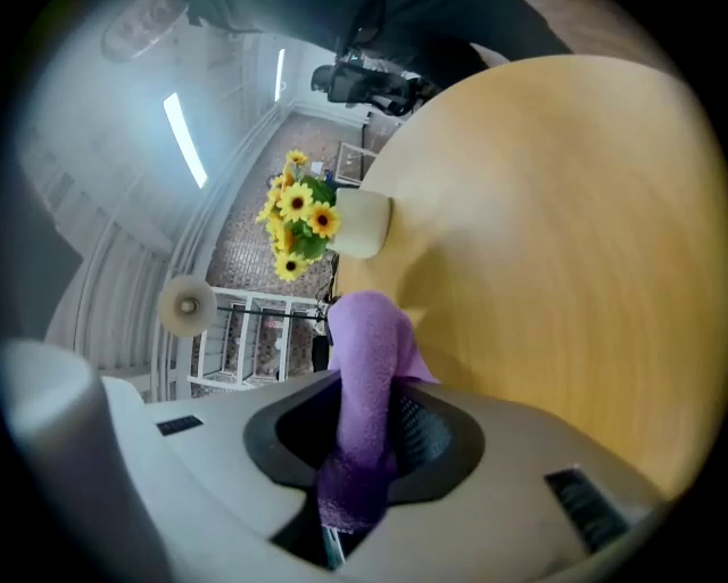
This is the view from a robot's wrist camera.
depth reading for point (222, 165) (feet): 7
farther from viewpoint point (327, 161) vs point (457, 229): point (327, 161)
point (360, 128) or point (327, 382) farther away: point (360, 128)
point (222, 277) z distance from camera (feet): 7
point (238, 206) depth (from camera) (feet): 8
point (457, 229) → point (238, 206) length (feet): 12
